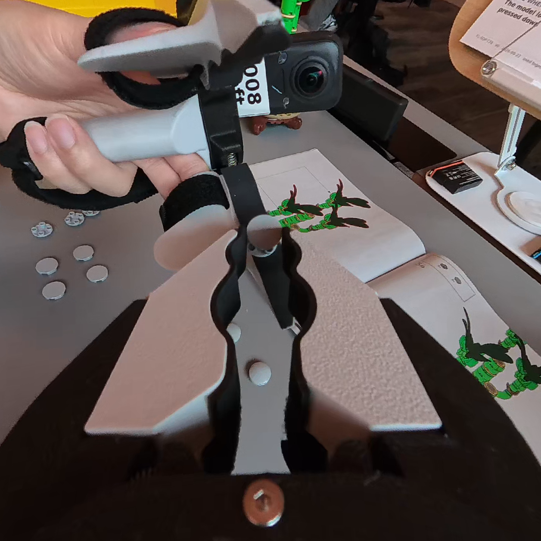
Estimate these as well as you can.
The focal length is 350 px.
<question>In terms of depth, which comes first from the camera: the point at (157, 147) or the point at (275, 366)?</question>
<answer>the point at (157, 147)</answer>
<question>which of the point at (482, 97) and the point at (474, 494) does the camera see from farther away</question>
<answer>the point at (482, 97)</answer>
<question>Which sits further from the lens, the point at (498, 122) or the point at (514, 264)?</question>
<answer>the point at (498, 122)</answer>
<question>I'm checking: the point at (206, 347) further than 0.04 m from the camera? Return a boolean.</question>
<answer>true</answer>
